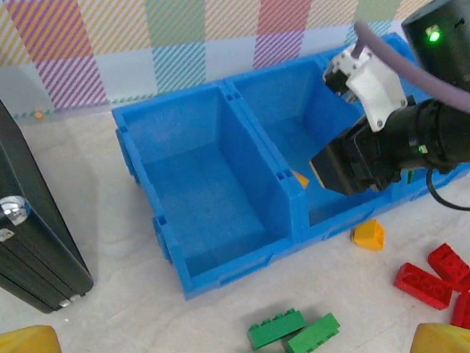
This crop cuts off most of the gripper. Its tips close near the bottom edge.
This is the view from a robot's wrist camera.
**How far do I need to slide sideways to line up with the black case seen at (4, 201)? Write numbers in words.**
Left: sixteen centimetres

